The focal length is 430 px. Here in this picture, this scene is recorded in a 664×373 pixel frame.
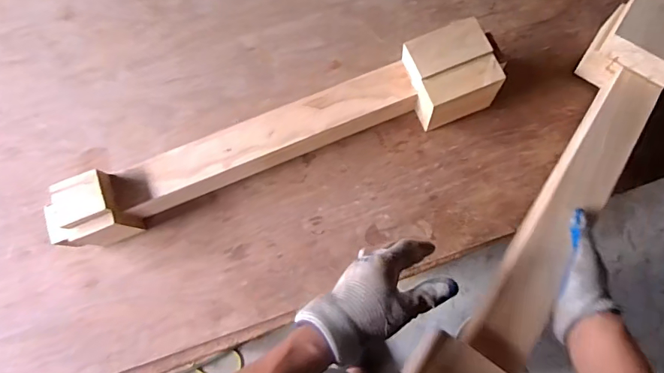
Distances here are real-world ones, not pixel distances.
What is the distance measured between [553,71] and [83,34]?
844mm

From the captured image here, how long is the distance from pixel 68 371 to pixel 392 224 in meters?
0.529

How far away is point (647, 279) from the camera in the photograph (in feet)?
3.849

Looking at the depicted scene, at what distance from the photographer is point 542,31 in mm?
714

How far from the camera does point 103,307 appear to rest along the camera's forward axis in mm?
714

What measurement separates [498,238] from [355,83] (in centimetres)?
33.4

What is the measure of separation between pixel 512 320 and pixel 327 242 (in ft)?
0.961

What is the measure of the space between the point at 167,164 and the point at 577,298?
585 millimetres

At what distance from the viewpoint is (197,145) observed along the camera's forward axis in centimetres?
69.1

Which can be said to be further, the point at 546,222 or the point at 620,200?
the point at 620,200

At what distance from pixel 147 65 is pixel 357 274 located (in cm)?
56.2

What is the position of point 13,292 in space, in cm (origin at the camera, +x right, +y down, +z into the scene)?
(-48.9, 16.2, 72.7)

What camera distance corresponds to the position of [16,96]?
0.811 metres

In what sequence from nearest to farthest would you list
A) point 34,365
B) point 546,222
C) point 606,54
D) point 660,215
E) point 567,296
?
point 567,296 < point 546,222 < point 606,54 < point 34,365 < point 660,215

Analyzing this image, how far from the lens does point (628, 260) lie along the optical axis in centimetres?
124.8

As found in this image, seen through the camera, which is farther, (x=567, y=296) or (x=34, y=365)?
(x=34, y=365)

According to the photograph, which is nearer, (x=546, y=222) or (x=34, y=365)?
(x=546, y=222)

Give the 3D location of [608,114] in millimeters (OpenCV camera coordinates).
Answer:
(405, -106, 598)

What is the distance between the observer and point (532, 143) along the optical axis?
0.691 meters

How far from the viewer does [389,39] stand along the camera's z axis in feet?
2.453

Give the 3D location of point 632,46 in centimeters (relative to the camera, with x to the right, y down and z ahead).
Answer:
(43.4, -20.2, 58.1)

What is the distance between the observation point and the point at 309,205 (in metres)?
0.708

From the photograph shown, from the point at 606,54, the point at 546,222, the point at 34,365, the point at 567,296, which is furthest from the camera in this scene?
the point at 34,365
